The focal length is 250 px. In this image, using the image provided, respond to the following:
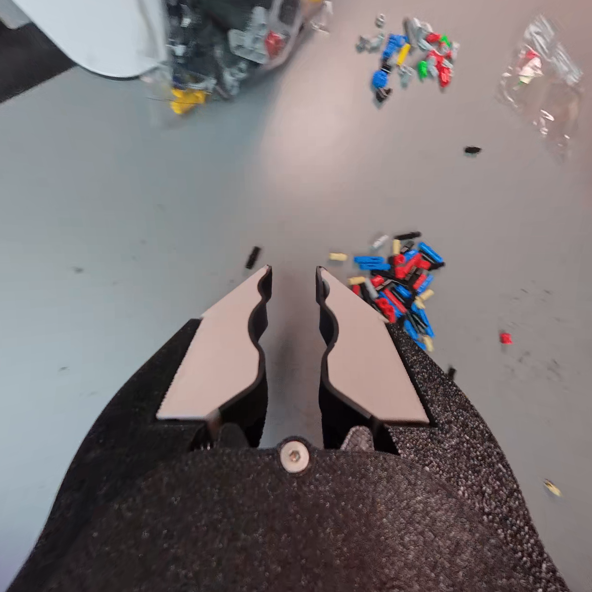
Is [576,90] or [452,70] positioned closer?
[452,70]

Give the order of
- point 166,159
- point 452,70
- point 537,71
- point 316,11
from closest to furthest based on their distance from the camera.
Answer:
1. point 166,159
2. point 316,11
3. point 452,70
4. point 537,71

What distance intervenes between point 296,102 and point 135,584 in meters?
0.25

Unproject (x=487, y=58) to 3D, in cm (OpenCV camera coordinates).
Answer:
(19.9, -24.7, 25.8)

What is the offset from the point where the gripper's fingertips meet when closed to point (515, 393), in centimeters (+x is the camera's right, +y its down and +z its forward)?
(19.6, 10.1, 6.9)

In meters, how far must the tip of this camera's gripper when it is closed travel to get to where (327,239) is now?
0.05

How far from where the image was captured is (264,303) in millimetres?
106

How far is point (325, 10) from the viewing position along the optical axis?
205 millimetres

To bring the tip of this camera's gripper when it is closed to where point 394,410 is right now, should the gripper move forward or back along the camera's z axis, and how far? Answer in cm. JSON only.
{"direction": "back", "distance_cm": 8.8}

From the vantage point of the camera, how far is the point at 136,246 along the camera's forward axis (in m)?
0.15

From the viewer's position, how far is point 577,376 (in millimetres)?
245

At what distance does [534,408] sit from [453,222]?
185 millimetres

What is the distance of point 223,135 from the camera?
17.6 centimetres

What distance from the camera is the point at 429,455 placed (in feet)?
0.18

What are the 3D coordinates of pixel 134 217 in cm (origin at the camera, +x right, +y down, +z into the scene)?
(-10.1, -4.9, 15.5)

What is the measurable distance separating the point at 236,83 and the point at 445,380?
216mm

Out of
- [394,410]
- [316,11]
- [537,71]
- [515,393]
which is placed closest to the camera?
[394,410]

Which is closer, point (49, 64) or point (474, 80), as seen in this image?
point (49, 64)

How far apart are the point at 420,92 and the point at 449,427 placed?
28.8 centimetres

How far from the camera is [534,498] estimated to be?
0.21 metres

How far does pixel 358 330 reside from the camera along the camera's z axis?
3.55 inches

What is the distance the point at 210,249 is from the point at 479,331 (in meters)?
0.23

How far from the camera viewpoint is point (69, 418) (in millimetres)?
136

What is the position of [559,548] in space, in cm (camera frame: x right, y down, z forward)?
(22.8, 21.9, 21.5)

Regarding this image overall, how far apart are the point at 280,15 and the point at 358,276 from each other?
16.7cm

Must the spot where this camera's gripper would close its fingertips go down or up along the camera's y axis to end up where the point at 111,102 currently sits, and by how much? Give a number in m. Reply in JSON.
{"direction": "up", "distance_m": 0.109}

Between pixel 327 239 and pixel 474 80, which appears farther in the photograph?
pixel 474 80
